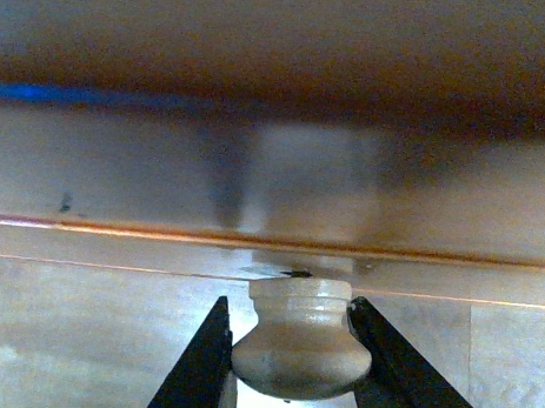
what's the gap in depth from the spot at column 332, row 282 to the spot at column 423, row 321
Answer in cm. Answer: Along the optical axis, the spot at column 423, row 321 lies beyond the spot at column 332, row 282 by 33.1 cm.
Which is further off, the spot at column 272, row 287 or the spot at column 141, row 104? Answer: Measured from the camera, the farther of the spot at column 272, row 287 and the spot at column 141, row 104 is the spot at column 272, row 287.
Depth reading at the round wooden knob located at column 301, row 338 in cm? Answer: Looking through the camera, the round wooden knob located at column 301, row 338 is about 8.1 cm away.
